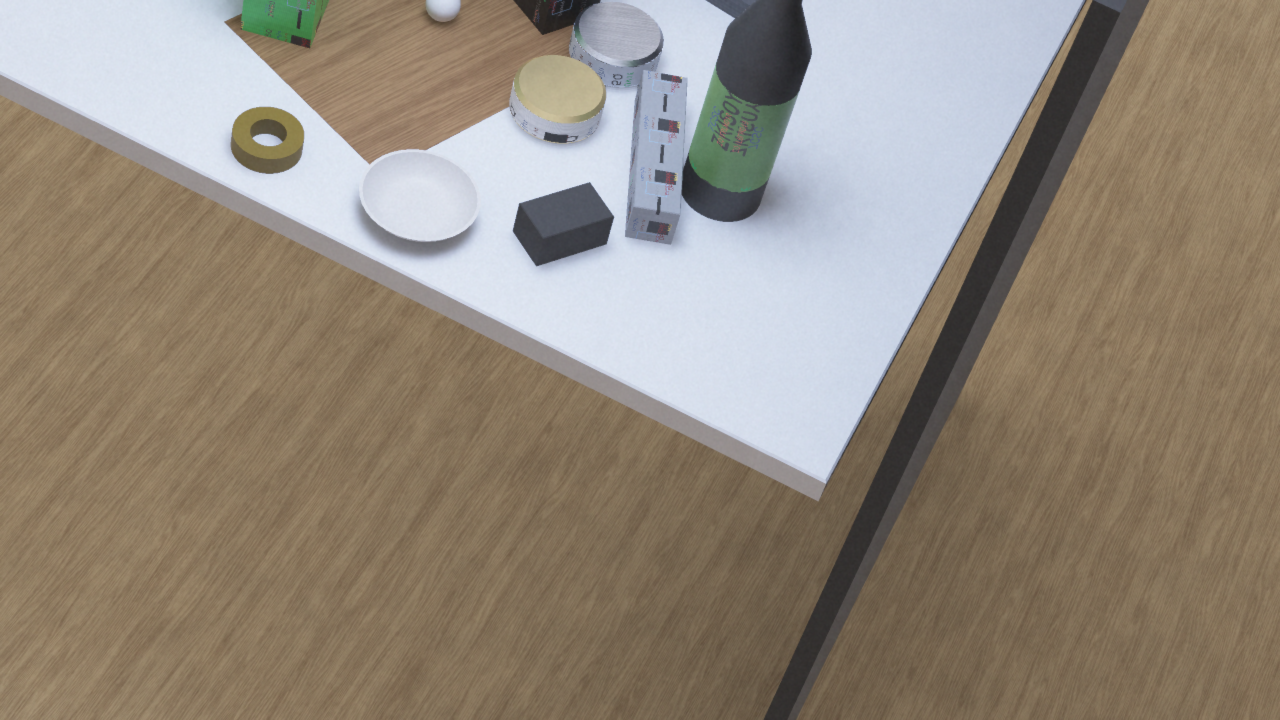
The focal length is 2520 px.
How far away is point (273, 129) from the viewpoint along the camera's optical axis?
7.236ft

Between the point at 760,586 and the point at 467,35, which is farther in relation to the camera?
the point at 760,586

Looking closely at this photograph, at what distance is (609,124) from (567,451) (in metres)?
0.973

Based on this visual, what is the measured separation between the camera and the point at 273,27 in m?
2.273

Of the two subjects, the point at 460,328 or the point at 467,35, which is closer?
the point at 467,35

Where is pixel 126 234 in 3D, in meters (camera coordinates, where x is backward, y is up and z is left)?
(-3.293, 0.164, 0.672)

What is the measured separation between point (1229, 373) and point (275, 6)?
1752mm

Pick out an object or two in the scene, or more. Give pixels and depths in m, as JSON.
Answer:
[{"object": "can", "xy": [557, 99], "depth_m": 2.258}]

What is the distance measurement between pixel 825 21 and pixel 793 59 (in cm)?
34.9

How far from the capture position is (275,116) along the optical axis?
2.200m

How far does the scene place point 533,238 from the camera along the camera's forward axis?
2.163 metres

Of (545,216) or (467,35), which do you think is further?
(467,35)

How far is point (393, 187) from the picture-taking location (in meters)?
2.195

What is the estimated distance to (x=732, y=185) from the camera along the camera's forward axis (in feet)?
7.272

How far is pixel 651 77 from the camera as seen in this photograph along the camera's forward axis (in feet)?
7.516

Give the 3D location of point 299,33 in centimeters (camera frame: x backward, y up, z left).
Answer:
(-227.3, 29.5, 30.8)

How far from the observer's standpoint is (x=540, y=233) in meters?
2.150

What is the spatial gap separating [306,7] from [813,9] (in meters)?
0.512
